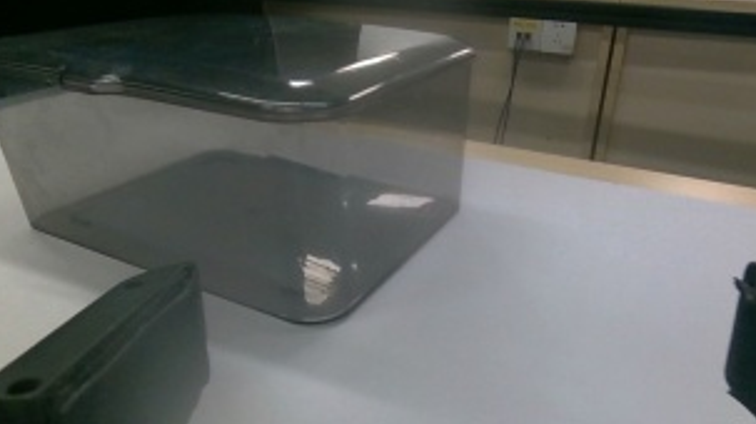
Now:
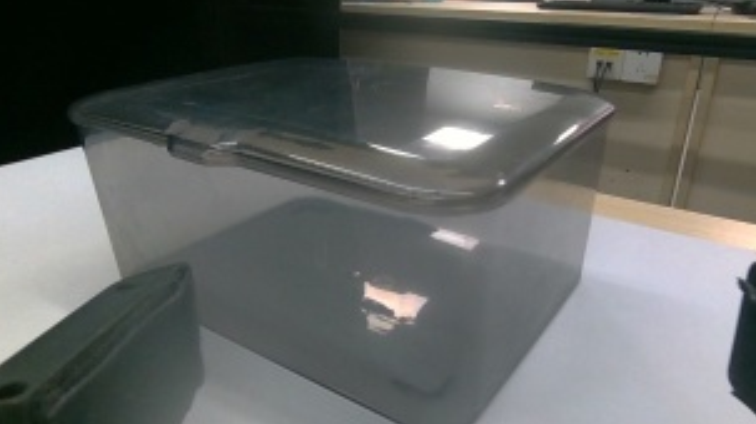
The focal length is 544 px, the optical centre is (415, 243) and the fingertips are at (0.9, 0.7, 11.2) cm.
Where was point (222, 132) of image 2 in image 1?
[108, 66]
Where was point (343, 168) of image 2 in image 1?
[213, 89]
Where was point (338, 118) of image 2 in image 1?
[216, 54]
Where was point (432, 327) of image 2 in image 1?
[302, 230]
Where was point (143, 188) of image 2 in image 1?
[43, 130]
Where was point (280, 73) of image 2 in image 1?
[175, 24]
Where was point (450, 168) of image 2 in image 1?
[307, 86]
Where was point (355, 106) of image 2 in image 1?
[234, 45]
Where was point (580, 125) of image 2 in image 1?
[440, 61]
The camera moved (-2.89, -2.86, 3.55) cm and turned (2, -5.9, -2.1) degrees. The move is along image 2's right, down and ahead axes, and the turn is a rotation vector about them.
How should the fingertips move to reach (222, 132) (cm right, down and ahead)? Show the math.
Same point in image 1: (108, 66)
Lens distortion: small
With the camera's turn undone = (108, 66) rotated by (-2, 5.9, 2.1) degrees = (187, 85)
Disparity in y = 85 - 132 = -47 px
Pixels from centre = 85 - 243 = -158 px
Depth = (focal length * move down - pixels from centre * move ahead) / disparity = (544 * (-2.86) - (-158) * 3.55) / (-47) = (-1555.84 - (-560.9)) / (-47) = -994.94 / (-47) = 21.2 cm
Right of the camera = (x - centre x) * depth / focal length = (222 - 415) * 21.2 / 544 = -7.5 cm
Down from the camera = (y - centre y) * depth / focal length = (132 - 243) * 21.2 / 544 = -4.3 cm
Offset = (right, down, depth) - fingertips = (-7.5, -4.3, 21.2) - (0.9, 0.7, 11.2) = (-8.4, -5.0, 10.0) cm
Between the fingers? no
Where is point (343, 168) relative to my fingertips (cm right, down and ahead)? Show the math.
Same point in image 1: (213, 89)
Lens distortion: small
With the camera's turn undone = (213, 89) rotated by (-2, 5.9, 2.1) degrees = (281, 108)
Disparity in x = 281 - 343 = -62 px
Pixels from centre = 281 - 415 = -134 px
Depth = (focal length * move right - pixels from centre * move ahead) / disparity = (544 * (-2.89) - (-134) * 3.55) / (-62) = (-1572.16 - (-475.7)) / (-62) = -1096.46 / (-62) = 17.7 cm
Right of the camera = (x - centre x) * depth / focal length = (343 - 415) * 17.7 / 544 = -2.3 cm
Down from the camera = (y - centre y) * depth / focal length = (168 - 243) * 17.7 / 544 = -2.4 cm
Offset = (right, down, depth) - fingertips = (-2.3, -2.4, 17.7) - (0.9, 0.7, 11.2) = (-3.2, -3.1, 6.5) cm
Between the fingers? no
